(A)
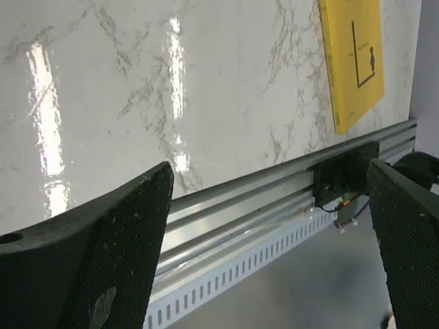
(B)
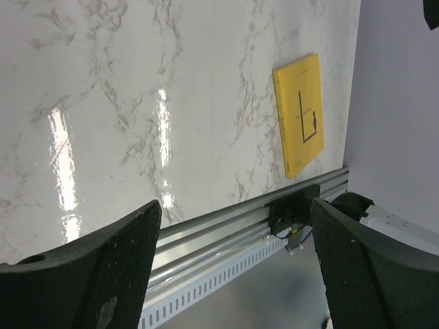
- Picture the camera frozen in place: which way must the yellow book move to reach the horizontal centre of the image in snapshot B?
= left
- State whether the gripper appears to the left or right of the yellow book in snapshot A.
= left
